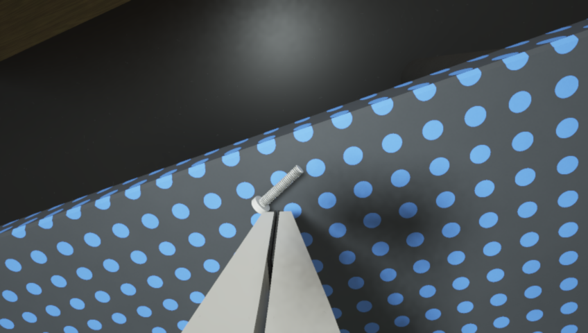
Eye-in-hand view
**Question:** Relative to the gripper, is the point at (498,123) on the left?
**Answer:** No.

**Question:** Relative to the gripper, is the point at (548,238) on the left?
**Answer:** No.

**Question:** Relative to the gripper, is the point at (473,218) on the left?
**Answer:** No.

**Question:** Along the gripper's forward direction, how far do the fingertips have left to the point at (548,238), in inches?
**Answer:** ~0.4 inches.

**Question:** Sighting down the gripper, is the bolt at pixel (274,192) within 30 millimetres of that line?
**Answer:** Yes.

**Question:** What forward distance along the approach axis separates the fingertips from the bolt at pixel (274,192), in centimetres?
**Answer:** ~0.7 centimetres.

